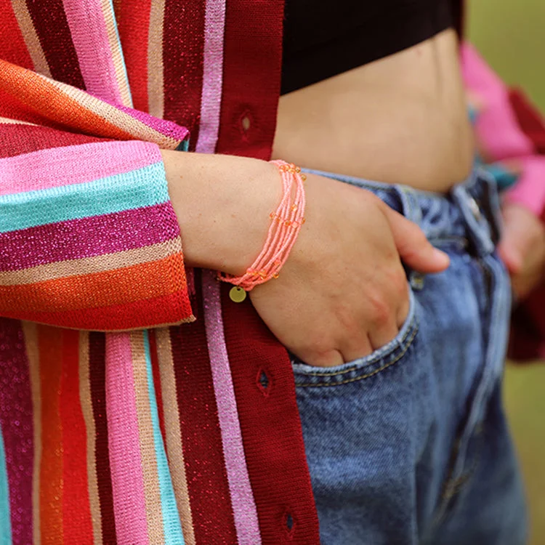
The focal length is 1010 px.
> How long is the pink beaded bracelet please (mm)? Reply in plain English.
The physical length of the pink beaded bracelet comes to roughly 67 mm.
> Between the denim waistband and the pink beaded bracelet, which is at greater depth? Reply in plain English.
Between the denim waistband and the pink beaded bracelet, the one lying at greater depth is the denim waistband.
